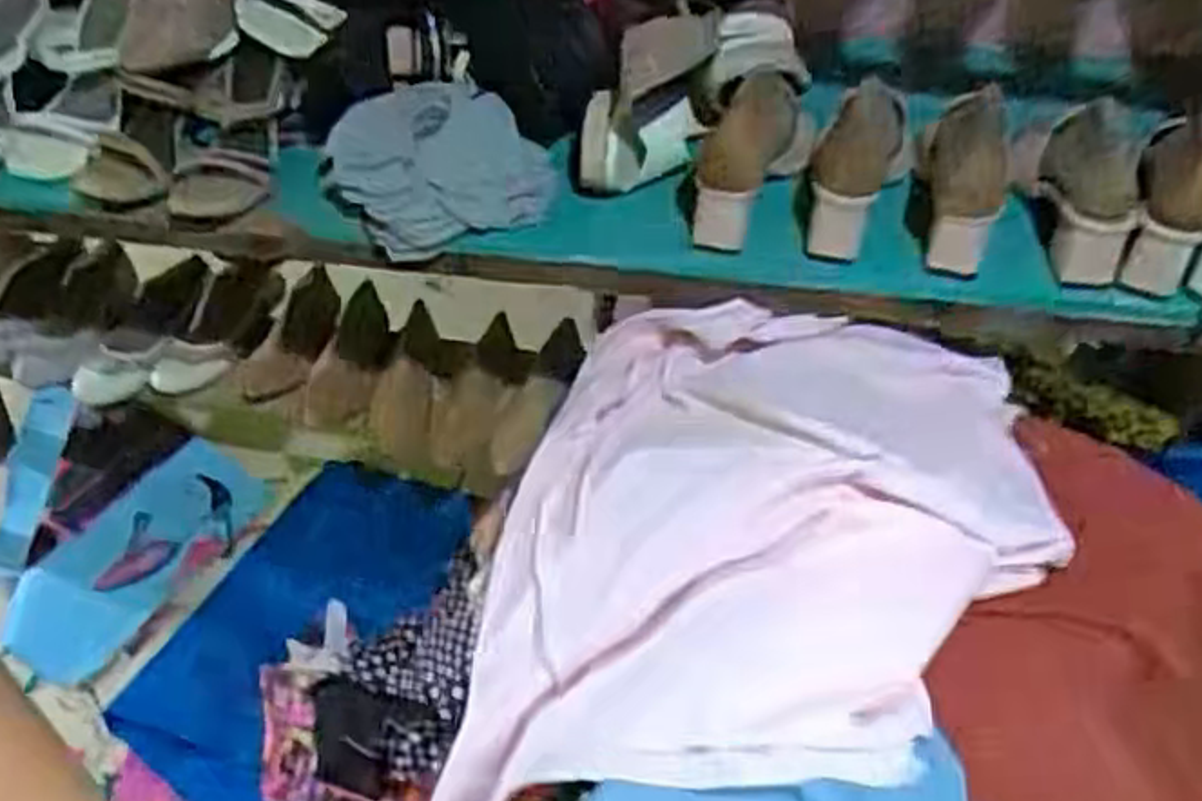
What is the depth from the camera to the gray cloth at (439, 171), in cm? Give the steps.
Opposite edges: (321, 171), (557, 171)
Actual size across the view ≈ 21.9 cm
Apparent size = 557 − 321 = 236 px
Focal length ≈ 1160 px
Depth = focal length × actual size / apparent size = 1160 × 21.9 / 236 = 107.6 cm
